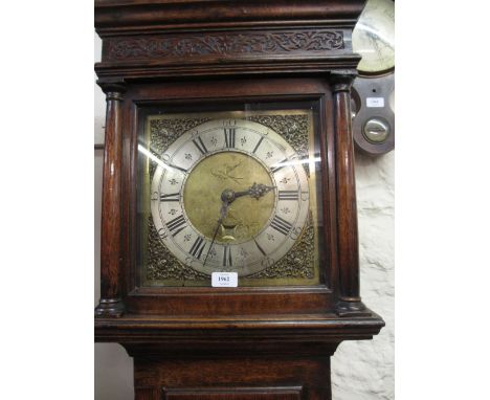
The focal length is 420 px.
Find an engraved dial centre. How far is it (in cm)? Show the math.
Location: (239, 208)
Edge pixels: (210, 155), (246, 240)
Size in the image = √((246 - 210)² + (240 - 155)²) = 92 px
Real size ≈ 15.5 cm
Distance from the camera = focal length × real size / size in the image = 420 × 15.5 / 92 = 70.8 cm
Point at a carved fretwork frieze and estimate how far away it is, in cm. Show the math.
Location: (222, 46)
Edge pixels: (105, 50), (343, 40)
Size in the image = √((343 - 105)² + (50 - 40)²) = 238 px
Real size ≈ 39.7 cm
Distance from the camera = focal length × real size / size in the image = 420 × 39.7 / 238 = 70.1 cm
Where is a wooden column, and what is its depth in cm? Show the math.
Location: (346, 196)
Edge pixels: (341, 70), (350, 313)
Size in the image = √((350 - 341)² + (313 - 70)²) = 243 px
Real size ≈ 38.7 cm
Distance from the camera = focal length × real size / size in the image = 420 × 38.7 / 243 = 66.9 cm
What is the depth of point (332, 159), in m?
0.68
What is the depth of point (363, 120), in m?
0.85
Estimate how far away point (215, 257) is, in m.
0.69
